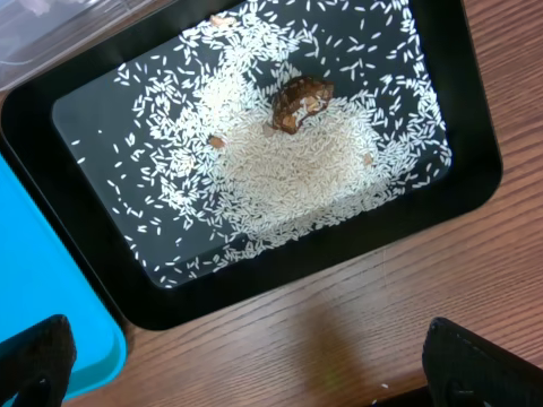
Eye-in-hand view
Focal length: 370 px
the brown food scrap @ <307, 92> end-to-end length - 4.2 cm
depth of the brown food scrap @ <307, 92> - 22.9 cm
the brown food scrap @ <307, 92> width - 2.6 cm
